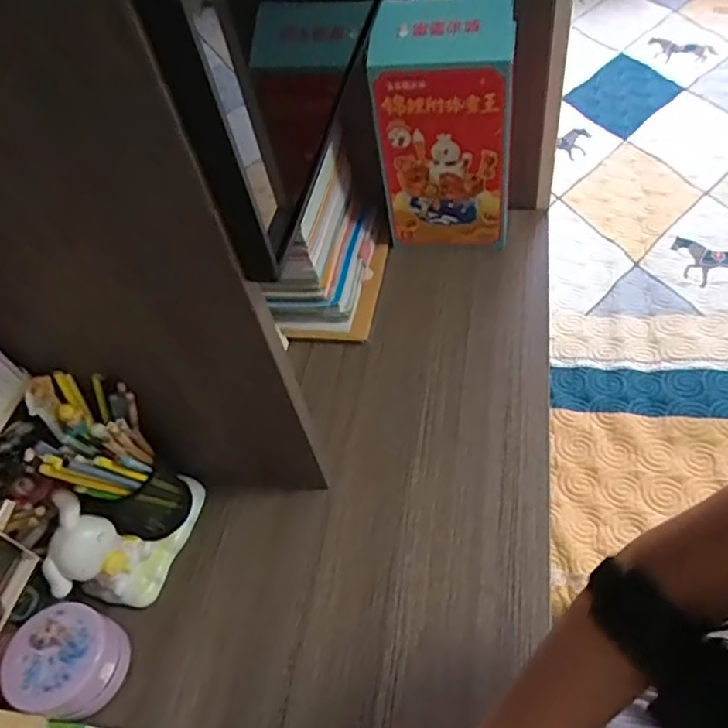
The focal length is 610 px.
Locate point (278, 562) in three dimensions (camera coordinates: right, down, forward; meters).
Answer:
(-0.080, 0.189, 0.580)

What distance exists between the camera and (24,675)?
501 mm

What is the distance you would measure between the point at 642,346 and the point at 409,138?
22.28 inches

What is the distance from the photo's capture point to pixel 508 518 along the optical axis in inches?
22.51

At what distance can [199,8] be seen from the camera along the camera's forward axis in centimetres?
72.5

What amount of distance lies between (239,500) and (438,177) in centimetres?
43.4

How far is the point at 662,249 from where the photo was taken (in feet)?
3.70

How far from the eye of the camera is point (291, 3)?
682 mm

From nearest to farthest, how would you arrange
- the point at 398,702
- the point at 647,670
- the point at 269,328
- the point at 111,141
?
the point at 647,670
the point at 111,141
the point at 269,328
the point at 398,702

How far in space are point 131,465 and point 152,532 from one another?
10.9 cm

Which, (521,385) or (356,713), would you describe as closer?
(356,713)

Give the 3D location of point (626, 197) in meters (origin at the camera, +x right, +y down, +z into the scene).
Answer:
(0.546, -0.345, 1.245)

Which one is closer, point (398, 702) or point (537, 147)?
point (398, 702)

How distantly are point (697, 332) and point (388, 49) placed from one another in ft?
2.28

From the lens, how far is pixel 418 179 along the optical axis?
0.74m

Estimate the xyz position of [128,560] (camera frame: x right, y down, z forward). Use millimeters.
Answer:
(-214, 181, 572)

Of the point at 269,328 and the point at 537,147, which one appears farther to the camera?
the point at 537,147

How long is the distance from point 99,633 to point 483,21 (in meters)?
0.68

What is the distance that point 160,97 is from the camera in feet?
1.02

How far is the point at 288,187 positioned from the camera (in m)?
0.80

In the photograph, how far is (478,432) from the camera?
639 millimetres

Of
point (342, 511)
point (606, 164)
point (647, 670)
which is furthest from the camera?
point (606, 164)

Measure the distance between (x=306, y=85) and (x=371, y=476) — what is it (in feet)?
1.38
